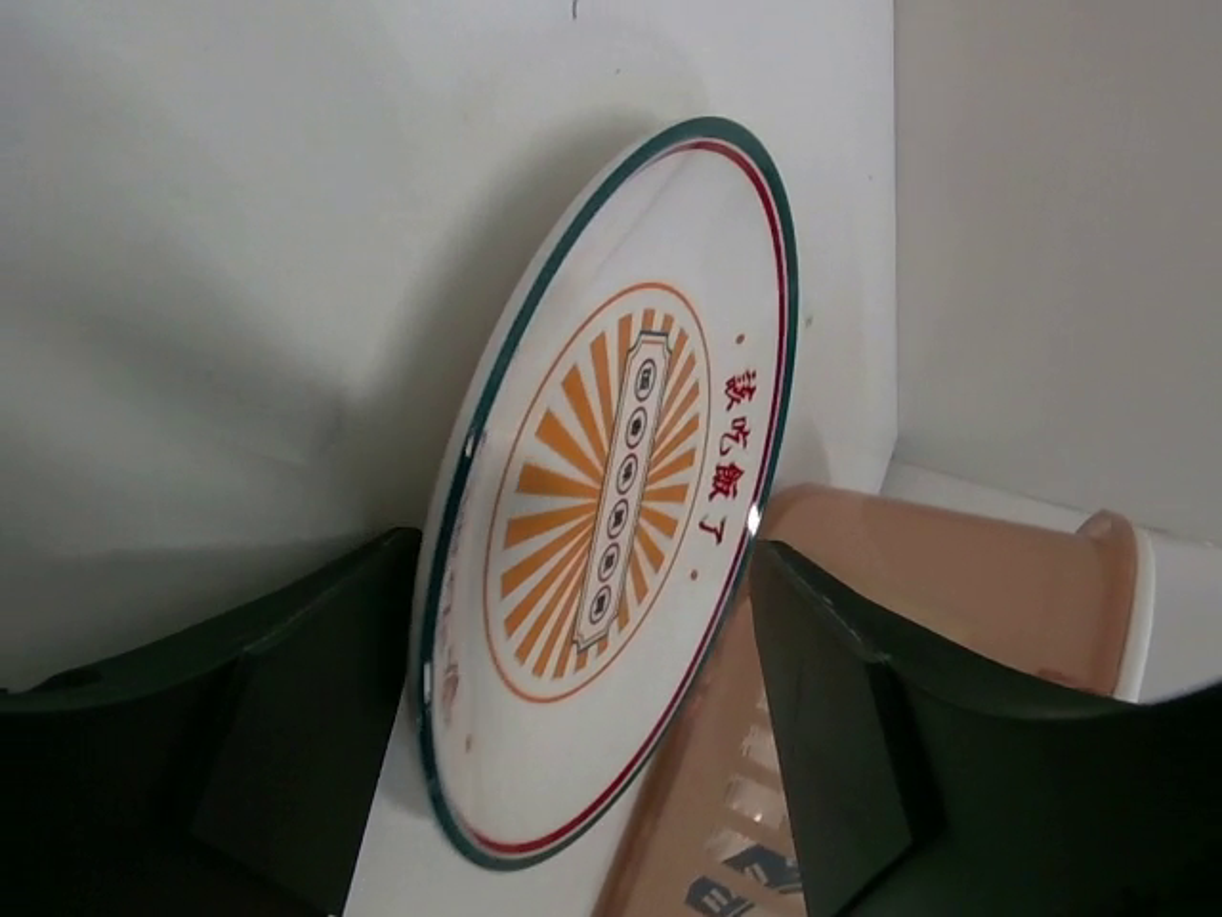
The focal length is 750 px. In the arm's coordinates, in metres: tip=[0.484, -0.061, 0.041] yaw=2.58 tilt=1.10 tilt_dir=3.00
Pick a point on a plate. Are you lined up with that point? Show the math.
Plate: at (604, 482)
Spot straight below the gripper: (478, 514)
Error right in the picture ~ 0.053 m
Error up in the picture ~ -0.018 m (measured in the arm's xy plane; from this camera angle, the point appears above the landing spot)
Picture right, in the arm's axes = (cos(yaw), sin(yaw)) = (cos(2.58), sin(2.58)) = (-0.846, 0.533)
Picture up, in the arm's axes = (-sin(yaw), cos(yaw)) = (-0.533, -0.846)
Move = error right * picture right + error up * picture up = 0.053 * (-0.846, 0.533) + (-0.018) * (-0.533, -0.846) = (-0.035, 0.043) m
Goal = tip + move = (0.484, -0.061) + (-0.035, 0.043) = (0.449, -0.018) m
Distance to move = sqrt((-0.035)**2 + 0.043**2) = 0.055 m
Lined up (within 0.02 m)? 0.055 >= 0.02, so no
